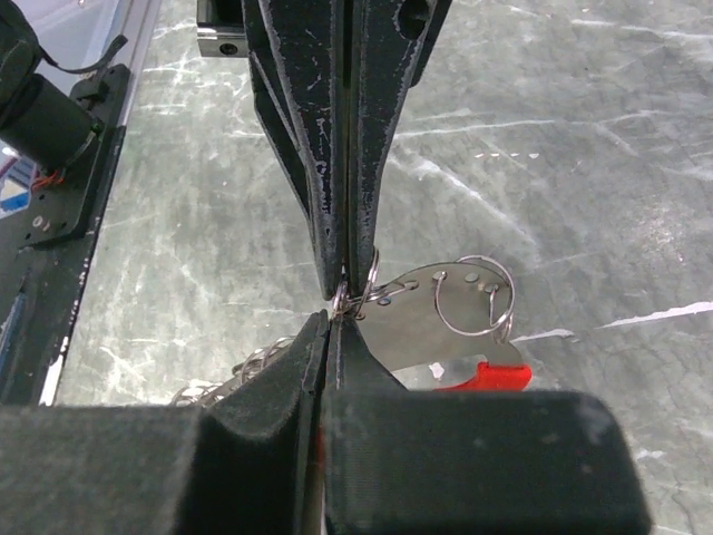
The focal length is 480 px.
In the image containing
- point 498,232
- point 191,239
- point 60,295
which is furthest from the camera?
point 60,295

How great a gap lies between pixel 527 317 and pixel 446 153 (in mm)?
112

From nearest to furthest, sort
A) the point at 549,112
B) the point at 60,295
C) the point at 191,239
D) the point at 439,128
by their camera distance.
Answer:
the point at 549,112, the point at 439,128, the point at 191,239, the point at 60,295

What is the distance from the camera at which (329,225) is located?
136 millimetres

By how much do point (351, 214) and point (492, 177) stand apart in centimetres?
15.6

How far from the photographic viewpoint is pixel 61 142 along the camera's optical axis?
0.399 meters

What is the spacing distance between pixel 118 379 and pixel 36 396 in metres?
0.072

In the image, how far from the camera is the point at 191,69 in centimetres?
43.7

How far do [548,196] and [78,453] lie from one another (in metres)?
0.251

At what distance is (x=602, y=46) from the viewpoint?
27.8 centimetres

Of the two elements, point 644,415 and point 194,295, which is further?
point 194,295

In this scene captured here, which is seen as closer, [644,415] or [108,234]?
[644,415]

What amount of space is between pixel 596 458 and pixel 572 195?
238mm

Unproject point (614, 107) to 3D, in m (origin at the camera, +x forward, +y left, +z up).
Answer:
(0.258, -0.138, 0.086)

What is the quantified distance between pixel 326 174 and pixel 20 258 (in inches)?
15.00

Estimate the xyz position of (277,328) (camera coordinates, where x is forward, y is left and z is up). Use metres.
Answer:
(0.275, 0.045, -0.034)

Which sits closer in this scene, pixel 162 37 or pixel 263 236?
pixel 263 236

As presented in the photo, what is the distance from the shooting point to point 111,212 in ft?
1.261

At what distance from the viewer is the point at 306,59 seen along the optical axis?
115mm

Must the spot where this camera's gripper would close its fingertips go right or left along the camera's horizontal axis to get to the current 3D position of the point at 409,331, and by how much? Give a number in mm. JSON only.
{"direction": "right", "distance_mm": 30}

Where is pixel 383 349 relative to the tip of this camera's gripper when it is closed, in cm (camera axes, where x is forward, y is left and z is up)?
(6.5, -1.9, -1.8)

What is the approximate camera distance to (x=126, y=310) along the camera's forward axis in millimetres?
328

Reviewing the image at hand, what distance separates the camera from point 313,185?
0.131 metres

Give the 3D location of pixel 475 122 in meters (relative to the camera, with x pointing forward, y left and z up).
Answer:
(0.288, -0.071, 0.087)

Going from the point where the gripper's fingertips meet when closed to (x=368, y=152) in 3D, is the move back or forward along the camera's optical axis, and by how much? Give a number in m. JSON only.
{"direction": "back", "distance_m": 0.023}

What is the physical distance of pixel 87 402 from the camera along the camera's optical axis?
304 millimetres

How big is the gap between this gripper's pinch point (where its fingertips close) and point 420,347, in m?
0.076
